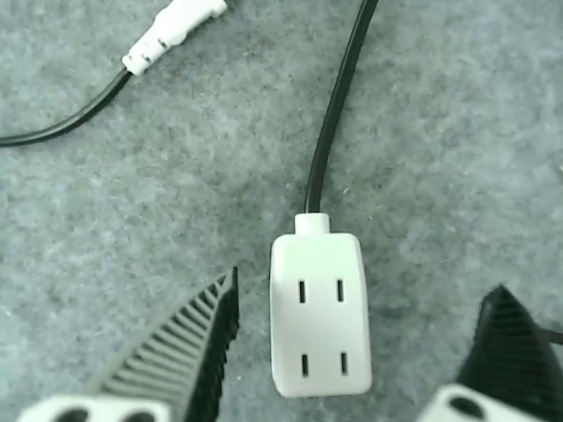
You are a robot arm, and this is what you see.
How long is the white outlet socket in reality (cm)?
4.9 cm
Tell me how wide the white outlet socket is. Use cm.
2.7 cm
Tell me how far it is between the white outlet socket at column 318, row 311 and the grey tabletop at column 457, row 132. Use cm.
7.1 cm
